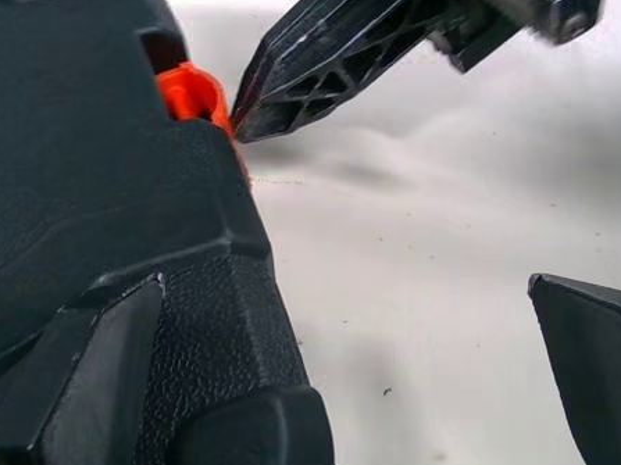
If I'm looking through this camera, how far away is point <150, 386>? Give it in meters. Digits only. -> 0.093
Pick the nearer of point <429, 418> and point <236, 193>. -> point <236, 193>
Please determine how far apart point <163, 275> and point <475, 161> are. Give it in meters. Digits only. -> 0.145
